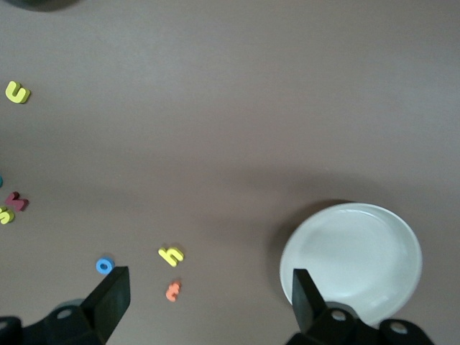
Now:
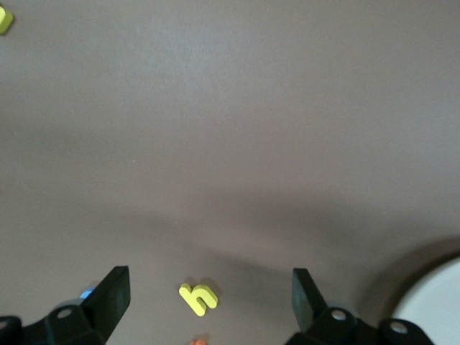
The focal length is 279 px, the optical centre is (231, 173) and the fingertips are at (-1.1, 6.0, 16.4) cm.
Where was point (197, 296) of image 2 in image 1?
[170, 254]
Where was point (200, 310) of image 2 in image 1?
[173, 263]
